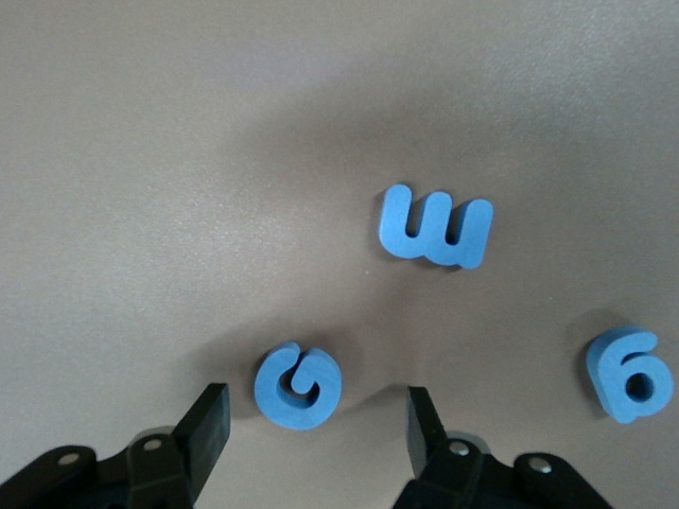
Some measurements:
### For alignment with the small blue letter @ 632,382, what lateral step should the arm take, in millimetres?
right 120

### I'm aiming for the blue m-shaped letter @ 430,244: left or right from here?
right

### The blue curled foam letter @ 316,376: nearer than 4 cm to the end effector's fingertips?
yes

